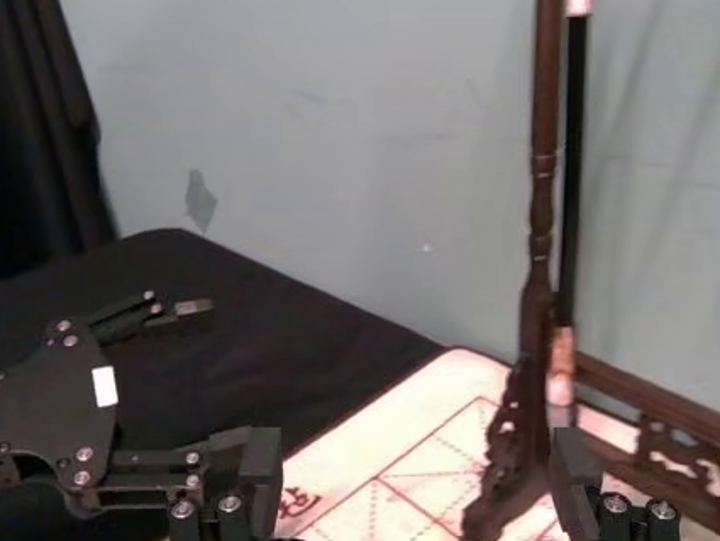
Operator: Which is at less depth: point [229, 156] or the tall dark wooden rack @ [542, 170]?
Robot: The tall dark wooden rack @ [542, 170] is closer.
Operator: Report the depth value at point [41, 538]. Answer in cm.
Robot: Roughly 39 centimetres from the viewpoint.
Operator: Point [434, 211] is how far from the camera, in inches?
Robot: About 20 inches from the camera.
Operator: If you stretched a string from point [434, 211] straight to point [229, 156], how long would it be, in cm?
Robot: 27 centimetres
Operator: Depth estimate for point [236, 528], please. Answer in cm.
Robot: It's about 14 centimetres away.
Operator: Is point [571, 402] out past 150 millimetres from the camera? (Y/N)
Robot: Y
